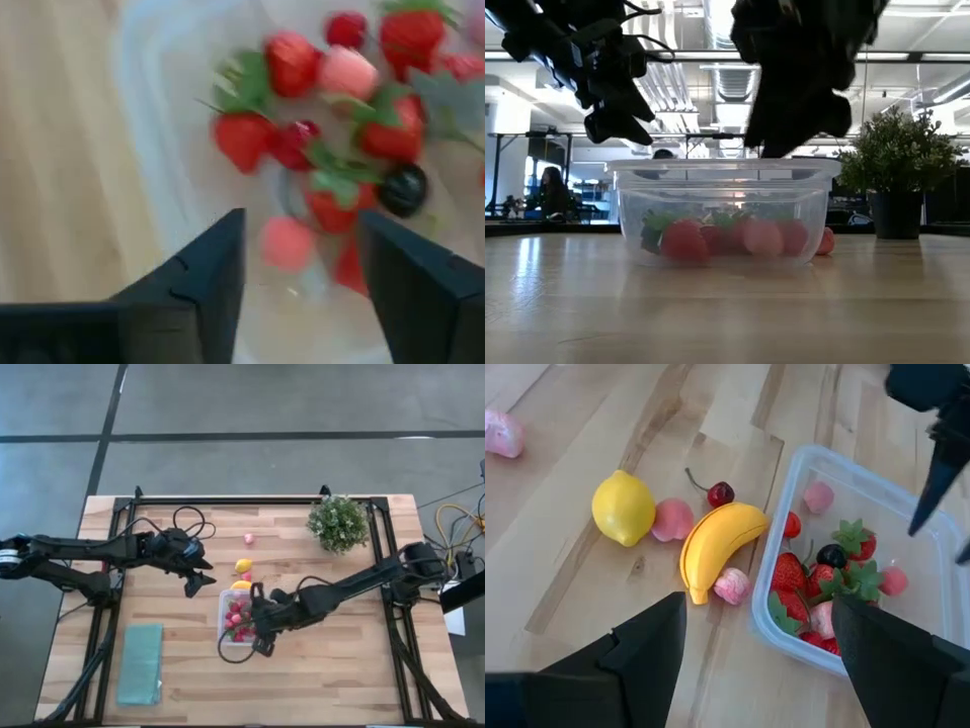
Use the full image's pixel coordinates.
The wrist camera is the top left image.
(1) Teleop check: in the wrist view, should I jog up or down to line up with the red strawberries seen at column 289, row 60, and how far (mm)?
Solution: up: 41 mm
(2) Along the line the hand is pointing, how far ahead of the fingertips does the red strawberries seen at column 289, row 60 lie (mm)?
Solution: 81 mm
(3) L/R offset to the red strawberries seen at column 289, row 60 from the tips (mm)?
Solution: left: 4 mm
